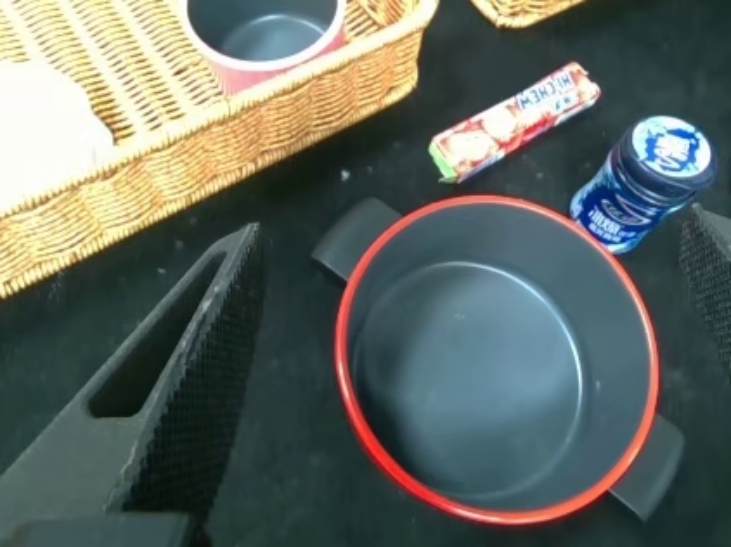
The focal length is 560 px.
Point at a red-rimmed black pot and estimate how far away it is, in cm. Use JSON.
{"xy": [499, 359], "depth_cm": 30.9}
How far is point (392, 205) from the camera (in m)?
0.338
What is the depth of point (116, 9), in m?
0.356
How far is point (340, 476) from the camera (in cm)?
27.6
